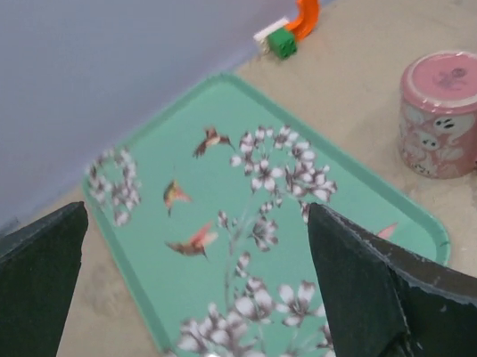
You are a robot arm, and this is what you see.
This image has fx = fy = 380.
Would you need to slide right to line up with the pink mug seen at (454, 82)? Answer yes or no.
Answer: Yes.
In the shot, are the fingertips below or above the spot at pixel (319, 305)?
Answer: Above.
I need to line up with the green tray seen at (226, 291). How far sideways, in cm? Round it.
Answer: Right by 2 cm.
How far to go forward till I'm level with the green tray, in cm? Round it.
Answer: 8 cm.
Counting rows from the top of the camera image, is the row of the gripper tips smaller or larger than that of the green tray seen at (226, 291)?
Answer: Smaller.
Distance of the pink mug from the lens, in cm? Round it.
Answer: 35 cm.
